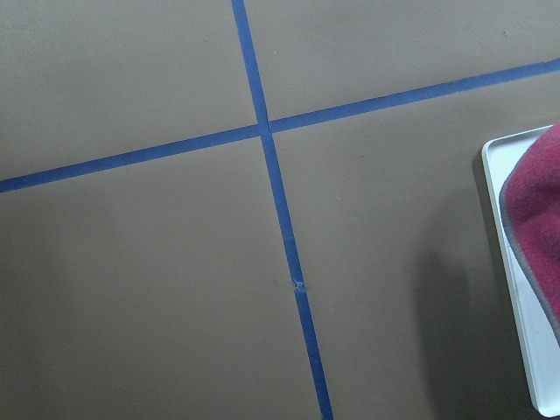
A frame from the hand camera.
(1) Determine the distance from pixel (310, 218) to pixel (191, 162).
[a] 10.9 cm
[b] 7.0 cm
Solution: [a]
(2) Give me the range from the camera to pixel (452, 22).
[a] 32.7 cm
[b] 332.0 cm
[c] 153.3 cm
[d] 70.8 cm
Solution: [a]
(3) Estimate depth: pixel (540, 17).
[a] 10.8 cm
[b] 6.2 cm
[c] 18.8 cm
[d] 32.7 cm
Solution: [d]
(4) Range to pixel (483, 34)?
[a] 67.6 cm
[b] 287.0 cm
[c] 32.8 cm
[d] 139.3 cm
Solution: [c]
